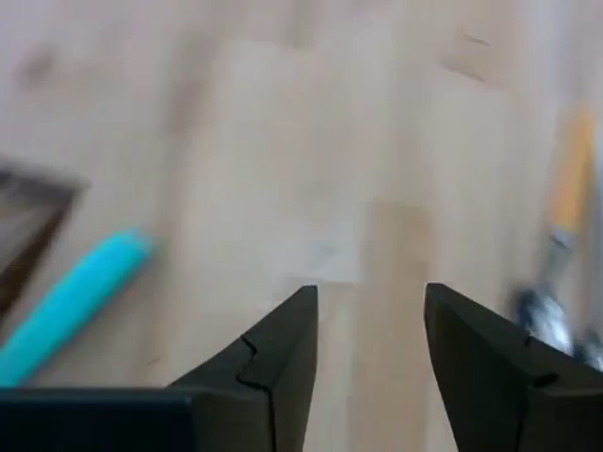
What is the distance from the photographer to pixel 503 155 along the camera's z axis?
0.245 metres

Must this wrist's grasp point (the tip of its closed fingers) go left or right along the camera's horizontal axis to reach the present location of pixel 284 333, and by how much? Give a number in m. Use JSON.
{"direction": "left", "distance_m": 0.023}

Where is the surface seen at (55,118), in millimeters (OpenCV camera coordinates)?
(-116, -51, 203)

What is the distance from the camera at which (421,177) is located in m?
0.231

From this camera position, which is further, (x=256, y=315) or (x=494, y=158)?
(x=494, y=158)

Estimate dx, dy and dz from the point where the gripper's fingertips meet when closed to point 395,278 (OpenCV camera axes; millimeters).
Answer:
(31, 8, 108)

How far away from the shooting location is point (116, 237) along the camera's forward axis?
0.618ft

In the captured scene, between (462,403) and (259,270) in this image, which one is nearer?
(462,403)

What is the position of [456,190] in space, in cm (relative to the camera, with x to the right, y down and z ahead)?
(9.2, -2.1, 23.4)

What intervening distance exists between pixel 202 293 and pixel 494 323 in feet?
0.486

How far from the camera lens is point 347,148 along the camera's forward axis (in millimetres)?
227

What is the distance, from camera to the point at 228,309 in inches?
7.82

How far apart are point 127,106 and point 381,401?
0.195m

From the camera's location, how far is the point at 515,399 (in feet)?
0.195

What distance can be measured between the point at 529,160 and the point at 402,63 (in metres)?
0.101

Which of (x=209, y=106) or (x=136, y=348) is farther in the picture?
(x=209, y=106)

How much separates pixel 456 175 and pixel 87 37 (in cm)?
21.1

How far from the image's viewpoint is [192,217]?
0.671 feet

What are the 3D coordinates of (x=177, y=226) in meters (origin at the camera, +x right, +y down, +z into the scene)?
(-0.059, 0.000, 0.202)

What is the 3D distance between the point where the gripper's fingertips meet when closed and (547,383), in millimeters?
55

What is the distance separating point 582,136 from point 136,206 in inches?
11.02

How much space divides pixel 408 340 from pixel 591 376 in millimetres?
160

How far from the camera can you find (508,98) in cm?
25.4

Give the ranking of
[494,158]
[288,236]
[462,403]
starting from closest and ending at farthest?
1. [462,403]
2. [288,236]
3. [494,158]

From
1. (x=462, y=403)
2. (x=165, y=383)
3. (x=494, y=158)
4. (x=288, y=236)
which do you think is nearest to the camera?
(x=462, y=403)

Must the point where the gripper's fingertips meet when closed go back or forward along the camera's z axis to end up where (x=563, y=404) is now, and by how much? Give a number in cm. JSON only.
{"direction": "back", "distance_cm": 6.0}

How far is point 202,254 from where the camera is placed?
0.202 meters
